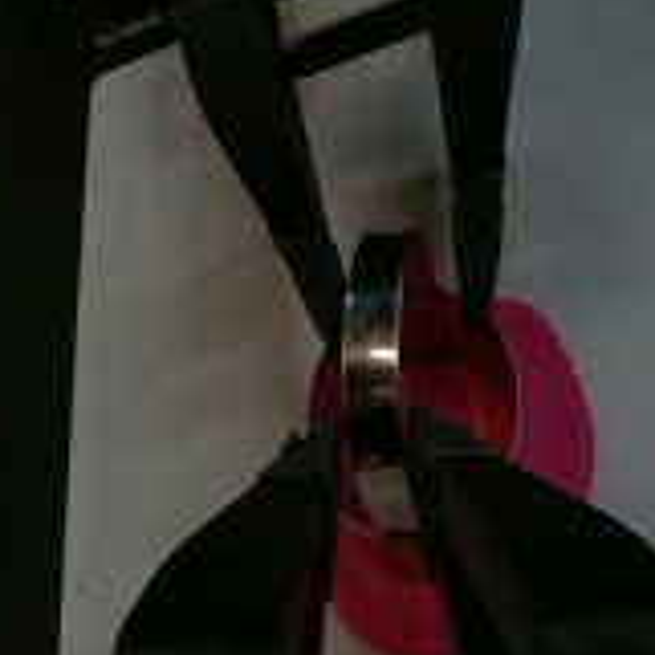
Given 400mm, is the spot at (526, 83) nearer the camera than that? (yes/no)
Yes
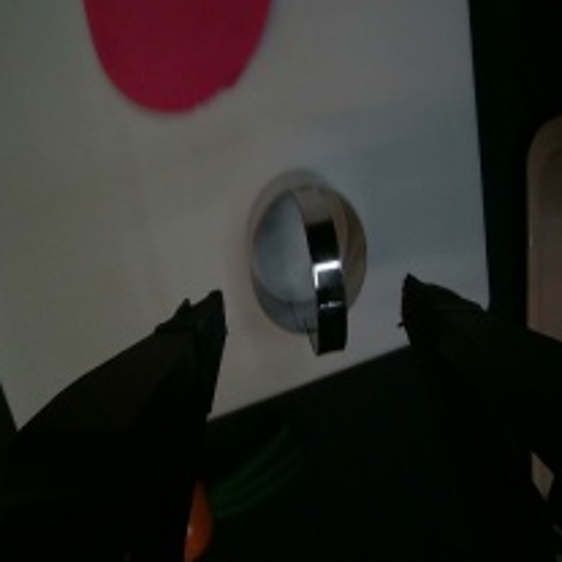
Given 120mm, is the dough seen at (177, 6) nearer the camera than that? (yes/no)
No
